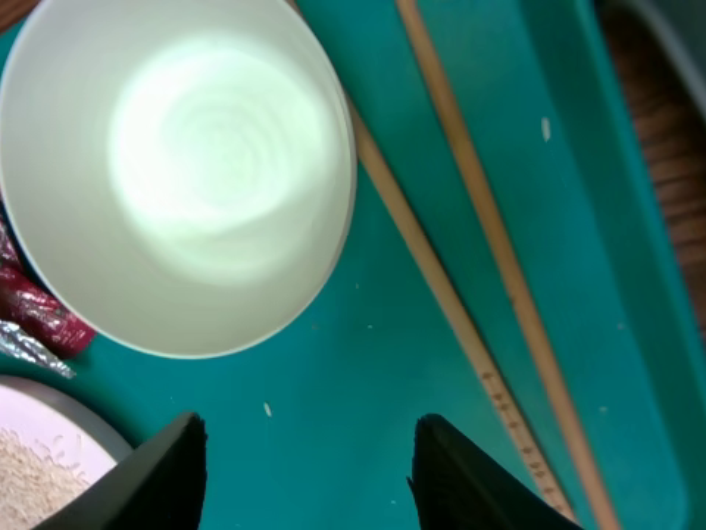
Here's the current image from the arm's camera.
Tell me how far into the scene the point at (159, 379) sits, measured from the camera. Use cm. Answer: About 21.5 centimeters.
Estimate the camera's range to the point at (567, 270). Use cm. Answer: It's 17.9 centimeters away.
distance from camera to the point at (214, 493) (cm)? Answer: 22.7 centimeters.
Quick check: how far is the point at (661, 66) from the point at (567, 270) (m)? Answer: Estimated: 0.070 meters.
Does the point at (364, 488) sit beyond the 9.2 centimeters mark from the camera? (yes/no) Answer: yes
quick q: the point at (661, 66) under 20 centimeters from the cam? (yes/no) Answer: yes
